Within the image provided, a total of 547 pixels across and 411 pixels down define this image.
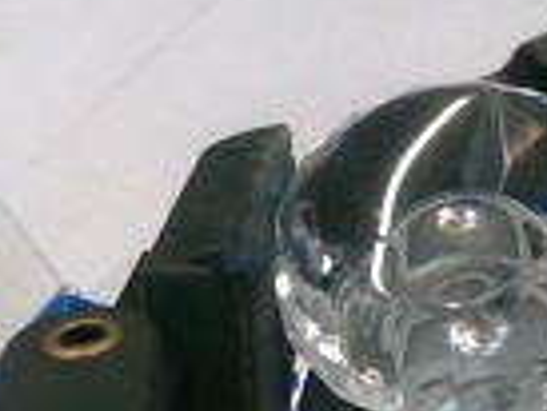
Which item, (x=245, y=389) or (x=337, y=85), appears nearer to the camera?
(x=245, y=389)

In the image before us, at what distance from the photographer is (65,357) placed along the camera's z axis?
0.251 ft

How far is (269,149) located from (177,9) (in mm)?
349

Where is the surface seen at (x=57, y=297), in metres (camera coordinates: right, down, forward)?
(-0.065, 0.029, 0.278)

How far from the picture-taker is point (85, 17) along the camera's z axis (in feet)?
1.449

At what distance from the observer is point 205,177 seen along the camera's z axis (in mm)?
102

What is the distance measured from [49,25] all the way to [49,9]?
0.015 meters

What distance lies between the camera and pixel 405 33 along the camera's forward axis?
16.12 inches

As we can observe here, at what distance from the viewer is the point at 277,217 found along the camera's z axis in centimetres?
9.7

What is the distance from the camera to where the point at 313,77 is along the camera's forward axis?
1.279 ft

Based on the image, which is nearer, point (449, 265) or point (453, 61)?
point (449, 265)

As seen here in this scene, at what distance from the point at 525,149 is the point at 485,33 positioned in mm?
327

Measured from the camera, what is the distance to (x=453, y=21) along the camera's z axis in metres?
0.414

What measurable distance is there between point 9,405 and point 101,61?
1.167 ft

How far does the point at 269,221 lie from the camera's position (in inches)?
3.75

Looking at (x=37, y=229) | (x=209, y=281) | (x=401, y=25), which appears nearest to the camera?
(x=209, y=281)

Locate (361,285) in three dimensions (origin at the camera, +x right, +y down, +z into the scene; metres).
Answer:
(0.009, 0.008, 0.091)
